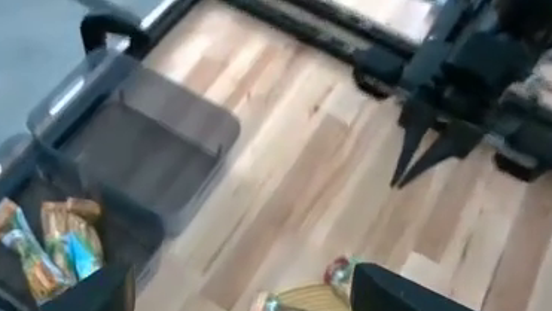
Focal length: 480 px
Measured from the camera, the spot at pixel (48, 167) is 501 millimetres away.
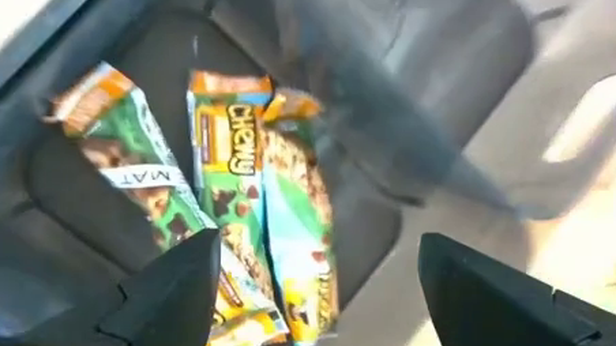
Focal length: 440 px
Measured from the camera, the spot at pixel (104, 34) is 190 millimetres away.
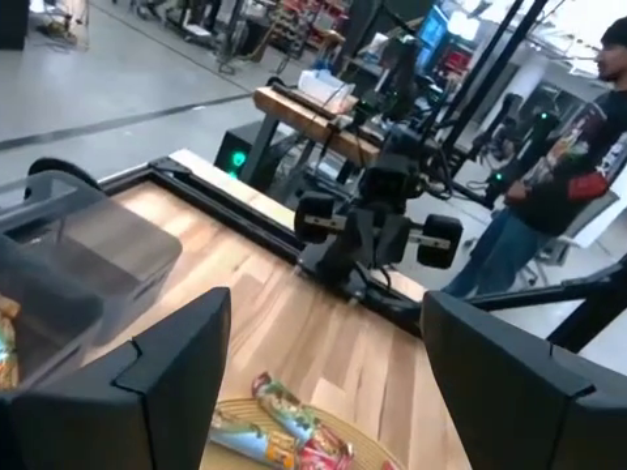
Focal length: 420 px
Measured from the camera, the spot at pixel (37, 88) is 2742 millimetres away.
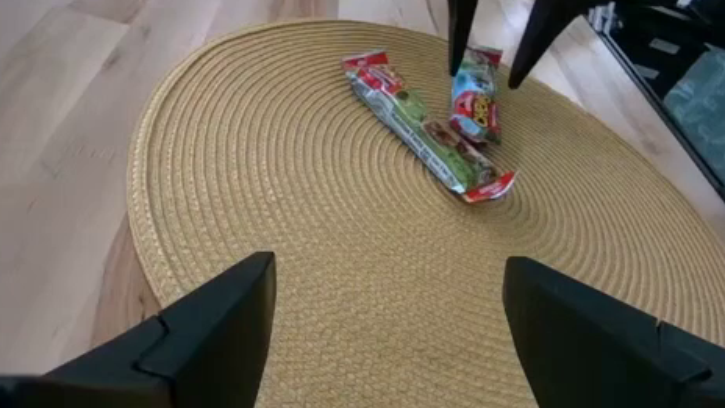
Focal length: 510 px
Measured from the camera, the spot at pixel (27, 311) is 172 millimetres away.
